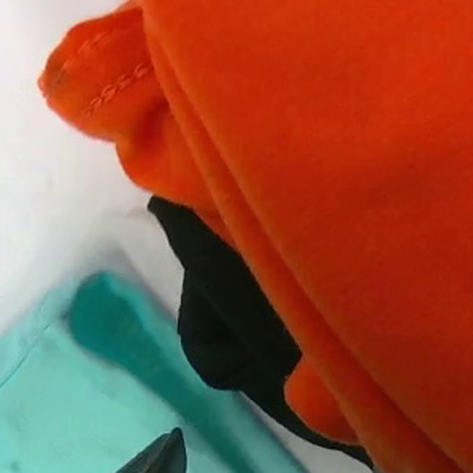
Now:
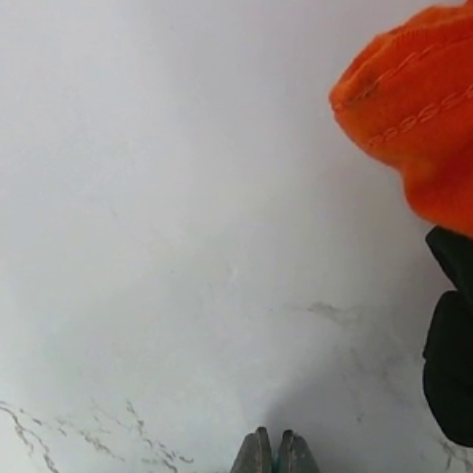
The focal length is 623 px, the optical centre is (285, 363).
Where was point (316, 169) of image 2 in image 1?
hidden
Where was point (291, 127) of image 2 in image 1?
hidden
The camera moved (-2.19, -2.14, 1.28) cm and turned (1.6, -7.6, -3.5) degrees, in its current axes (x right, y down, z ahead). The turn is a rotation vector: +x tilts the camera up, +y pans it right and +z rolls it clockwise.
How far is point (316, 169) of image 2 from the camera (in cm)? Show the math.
Same point in image 1: hidden, so can't triangulate
Estimated depth ~ 14.1 cm
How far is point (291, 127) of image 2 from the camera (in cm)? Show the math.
Same point in image 1: hidden, so can't triangulate
Estimated depth ~ 14.1 cm
